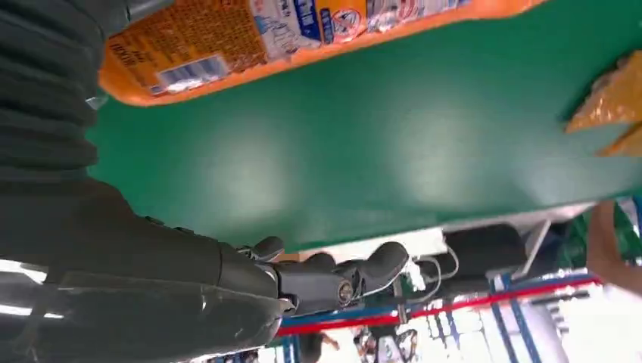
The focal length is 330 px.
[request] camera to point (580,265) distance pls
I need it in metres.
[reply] Somewhere near 2.237 metres.
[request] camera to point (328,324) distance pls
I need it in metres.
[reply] Somewhere near 2.229 metres.
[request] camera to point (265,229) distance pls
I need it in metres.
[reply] Somewhere near 0.540 metres.
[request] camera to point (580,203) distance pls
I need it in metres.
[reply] Somewhere near 0.680 metres.
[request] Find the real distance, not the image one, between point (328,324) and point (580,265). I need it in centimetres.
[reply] That's roughly 178.2 centimetres.
